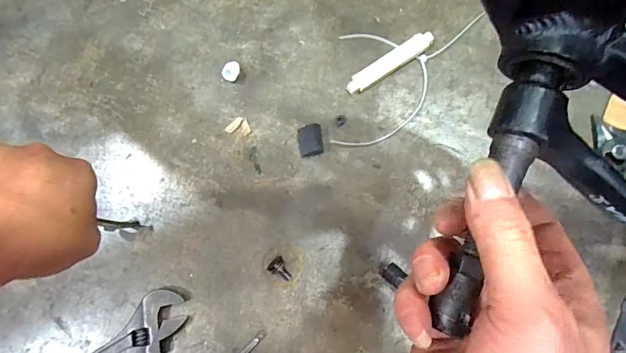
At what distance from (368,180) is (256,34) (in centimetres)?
24.2

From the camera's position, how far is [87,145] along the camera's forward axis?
1.662ft

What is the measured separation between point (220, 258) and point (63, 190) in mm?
230

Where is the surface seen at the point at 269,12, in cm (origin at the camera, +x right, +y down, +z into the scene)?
(-5.7, -21.7, 53.6)

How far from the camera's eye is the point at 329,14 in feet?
1.749

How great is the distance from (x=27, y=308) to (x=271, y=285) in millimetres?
273

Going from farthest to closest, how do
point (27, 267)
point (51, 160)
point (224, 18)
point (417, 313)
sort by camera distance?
point (224, 18) > point (51, 160) > point (27, 267) > point (417, 313)

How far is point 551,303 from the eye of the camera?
0.477 ft

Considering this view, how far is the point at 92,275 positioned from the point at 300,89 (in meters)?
0.327

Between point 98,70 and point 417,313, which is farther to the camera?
point 98,70

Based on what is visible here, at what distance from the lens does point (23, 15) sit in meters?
0.557

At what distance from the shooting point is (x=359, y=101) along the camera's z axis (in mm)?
500

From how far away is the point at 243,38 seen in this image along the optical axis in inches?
20.91

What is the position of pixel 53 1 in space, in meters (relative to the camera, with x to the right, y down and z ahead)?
(-0.358, -0.241, 0.561)

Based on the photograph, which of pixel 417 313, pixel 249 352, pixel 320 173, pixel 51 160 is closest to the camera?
pixel 417 313

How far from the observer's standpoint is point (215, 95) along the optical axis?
51.0cm

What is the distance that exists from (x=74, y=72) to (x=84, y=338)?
32.7cm

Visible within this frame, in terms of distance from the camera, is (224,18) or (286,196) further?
(224,18)

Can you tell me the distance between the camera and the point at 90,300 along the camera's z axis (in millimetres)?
458

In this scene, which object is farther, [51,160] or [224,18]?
[224,18]

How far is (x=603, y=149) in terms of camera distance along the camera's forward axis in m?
0.471

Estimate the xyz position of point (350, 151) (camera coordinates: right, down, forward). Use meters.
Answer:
(0.045, -0.030, 0.488)

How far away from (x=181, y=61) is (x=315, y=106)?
185 millimetres
